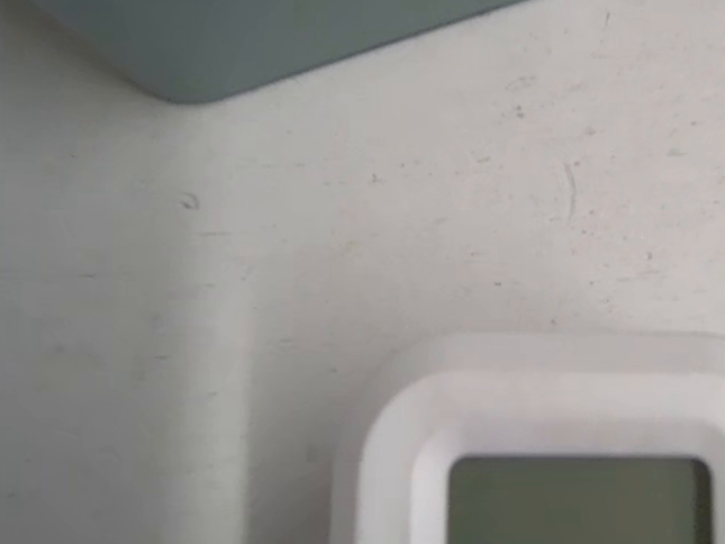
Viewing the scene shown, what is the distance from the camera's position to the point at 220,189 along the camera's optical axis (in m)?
0.135

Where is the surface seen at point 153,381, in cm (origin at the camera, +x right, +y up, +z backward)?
(-3.2, -1.6, -13.5)

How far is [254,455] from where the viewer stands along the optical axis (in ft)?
0.427

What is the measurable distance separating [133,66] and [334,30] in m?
0.031

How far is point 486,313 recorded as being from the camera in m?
0.122

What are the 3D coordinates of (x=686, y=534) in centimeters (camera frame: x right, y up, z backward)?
(3.3, -2.5, -7.5)

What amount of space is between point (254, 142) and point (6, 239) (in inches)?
1.78

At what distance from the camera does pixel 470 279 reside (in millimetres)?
123

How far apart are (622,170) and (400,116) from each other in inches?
1.52

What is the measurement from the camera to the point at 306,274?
13.1 centimetres

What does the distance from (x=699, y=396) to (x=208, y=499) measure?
84mm

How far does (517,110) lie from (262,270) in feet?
0.164

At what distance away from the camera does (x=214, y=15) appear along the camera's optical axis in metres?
0.112

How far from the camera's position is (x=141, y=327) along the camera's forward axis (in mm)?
136

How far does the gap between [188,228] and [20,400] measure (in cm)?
3.7

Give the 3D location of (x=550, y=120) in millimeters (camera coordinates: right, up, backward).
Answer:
(32, 24, -123)

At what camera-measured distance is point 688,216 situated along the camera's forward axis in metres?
0.116

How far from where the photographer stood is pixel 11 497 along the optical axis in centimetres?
13.8
